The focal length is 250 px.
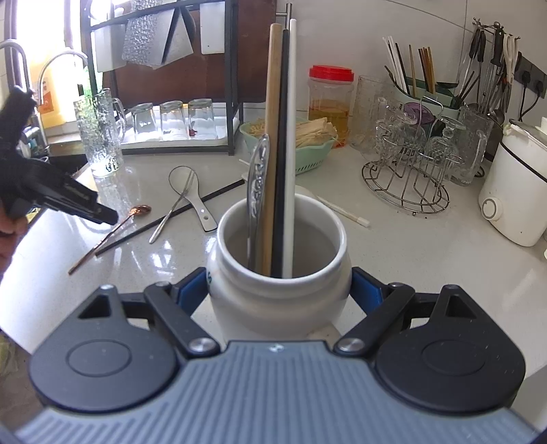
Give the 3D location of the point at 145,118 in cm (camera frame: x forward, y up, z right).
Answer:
(50.0, 21.1, -30.3)

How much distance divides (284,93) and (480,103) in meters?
0.64

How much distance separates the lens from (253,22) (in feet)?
1.37

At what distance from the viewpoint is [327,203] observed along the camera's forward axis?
364mm

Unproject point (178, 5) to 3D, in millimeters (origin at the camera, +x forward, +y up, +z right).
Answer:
(299, 346, -166)

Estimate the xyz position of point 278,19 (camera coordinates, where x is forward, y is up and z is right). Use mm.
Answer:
(425, 402, 4)

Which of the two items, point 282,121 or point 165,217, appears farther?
point 165,217

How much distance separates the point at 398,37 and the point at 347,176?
1.249 feet

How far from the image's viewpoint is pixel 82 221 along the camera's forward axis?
1.017ft

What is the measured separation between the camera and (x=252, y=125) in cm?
44.5

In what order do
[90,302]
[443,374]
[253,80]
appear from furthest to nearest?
[253,80] → [90,302] → [443,374]

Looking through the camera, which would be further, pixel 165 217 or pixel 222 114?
pixel 222 114

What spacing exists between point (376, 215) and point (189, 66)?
47.0cm

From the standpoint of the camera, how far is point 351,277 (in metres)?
0.12

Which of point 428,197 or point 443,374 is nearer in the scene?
point 443,374

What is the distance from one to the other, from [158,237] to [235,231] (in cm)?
21.3

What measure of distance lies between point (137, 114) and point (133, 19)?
228 millimetres

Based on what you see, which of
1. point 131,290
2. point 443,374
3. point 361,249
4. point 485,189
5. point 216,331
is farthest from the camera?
point 485,189

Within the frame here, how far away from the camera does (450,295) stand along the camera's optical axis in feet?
0.24

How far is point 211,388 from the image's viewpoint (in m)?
0.04

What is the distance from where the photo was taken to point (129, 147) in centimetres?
47.2

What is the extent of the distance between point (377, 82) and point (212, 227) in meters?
0.44

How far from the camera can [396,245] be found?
30.5 centimetres
